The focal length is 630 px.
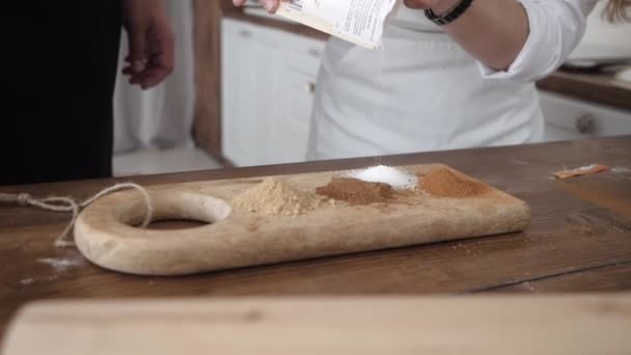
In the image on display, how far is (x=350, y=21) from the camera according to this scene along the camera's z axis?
0.65 m

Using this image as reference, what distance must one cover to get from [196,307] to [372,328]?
8 cm

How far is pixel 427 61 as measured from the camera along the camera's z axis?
1.08 meters

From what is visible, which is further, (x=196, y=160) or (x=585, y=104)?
(x=196, y=160)

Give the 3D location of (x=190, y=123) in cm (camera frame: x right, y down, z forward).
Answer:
(-65, -28, 325)

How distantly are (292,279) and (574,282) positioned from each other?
0.24 metres

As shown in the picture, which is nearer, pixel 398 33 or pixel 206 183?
pixel 206 183

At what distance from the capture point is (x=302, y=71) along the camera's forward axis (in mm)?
2195

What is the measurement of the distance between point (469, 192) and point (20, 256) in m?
0.43

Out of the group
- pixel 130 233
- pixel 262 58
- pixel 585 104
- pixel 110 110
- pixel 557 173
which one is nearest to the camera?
pixel 130 233

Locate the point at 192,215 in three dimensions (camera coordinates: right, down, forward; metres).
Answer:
(-0.12, 0.04, 0.62)

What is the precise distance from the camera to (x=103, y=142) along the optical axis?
1.02m

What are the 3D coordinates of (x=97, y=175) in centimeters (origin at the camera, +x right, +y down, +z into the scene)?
(-36, 0, 103)

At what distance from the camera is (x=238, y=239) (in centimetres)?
53

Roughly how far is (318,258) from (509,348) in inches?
12.3

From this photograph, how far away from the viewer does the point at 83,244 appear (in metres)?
0.53

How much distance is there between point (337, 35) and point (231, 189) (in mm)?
198

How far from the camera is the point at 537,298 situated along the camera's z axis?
29 centimetres

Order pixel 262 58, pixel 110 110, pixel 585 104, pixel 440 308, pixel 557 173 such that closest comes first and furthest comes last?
pixel 440 308
pixel 557 173
pixel 110 110
pixel 585 104
pixel 262 58

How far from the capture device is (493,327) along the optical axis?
0.87ft

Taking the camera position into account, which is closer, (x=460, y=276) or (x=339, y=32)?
(x=460, y=276)

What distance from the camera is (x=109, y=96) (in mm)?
1003

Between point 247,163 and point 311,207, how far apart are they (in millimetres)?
2152
